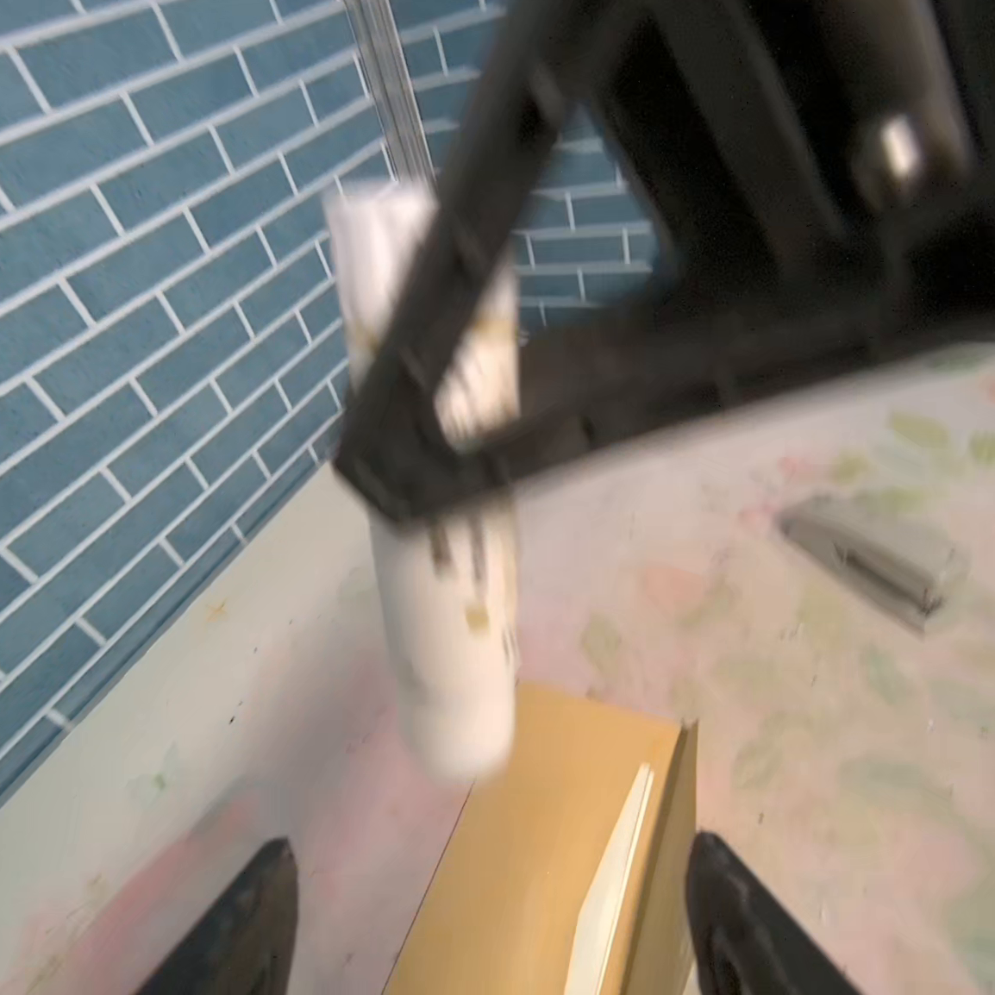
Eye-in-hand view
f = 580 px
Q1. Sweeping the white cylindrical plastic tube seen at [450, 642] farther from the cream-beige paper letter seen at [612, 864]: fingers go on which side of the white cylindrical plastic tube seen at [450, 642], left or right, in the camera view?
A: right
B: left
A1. A

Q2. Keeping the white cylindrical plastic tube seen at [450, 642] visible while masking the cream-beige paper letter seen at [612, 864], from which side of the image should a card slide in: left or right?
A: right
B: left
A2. A

